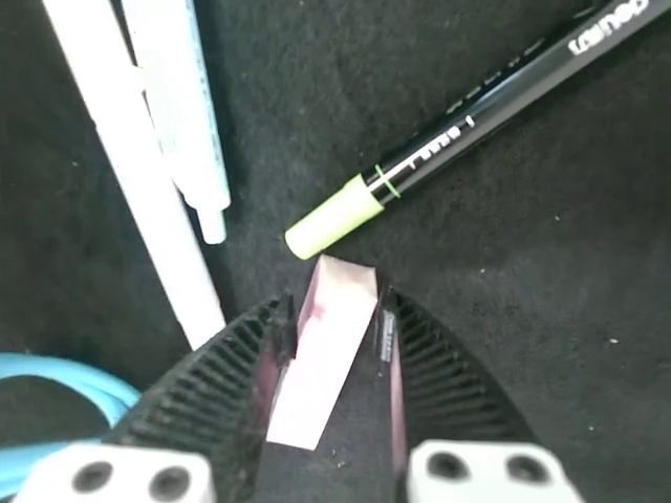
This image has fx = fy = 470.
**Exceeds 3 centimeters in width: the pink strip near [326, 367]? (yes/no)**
no

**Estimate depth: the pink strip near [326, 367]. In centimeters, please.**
13.7 centimeters from the camera.

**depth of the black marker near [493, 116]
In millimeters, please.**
The camera is 111 millimeters from the black marker near [493, 116].

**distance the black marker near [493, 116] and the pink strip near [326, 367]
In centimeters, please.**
The distance is about 8.1 centimeters.

